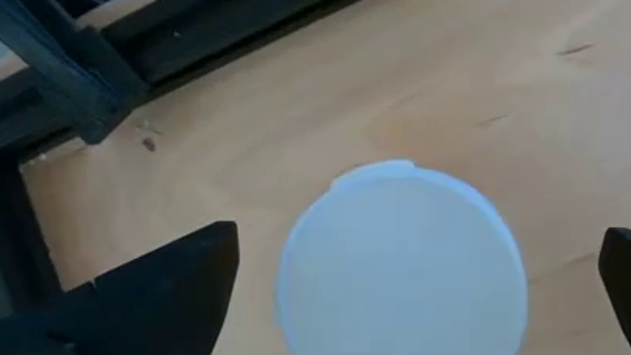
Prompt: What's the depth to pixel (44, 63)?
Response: Pixel (44, 63) is at a depth of 14.5 cm.

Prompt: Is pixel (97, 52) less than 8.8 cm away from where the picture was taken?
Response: Nope.

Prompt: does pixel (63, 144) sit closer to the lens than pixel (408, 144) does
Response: Nope.

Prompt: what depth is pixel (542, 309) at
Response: The estimated depth of pixel (542, 309) from the camera is 14.2 cm.

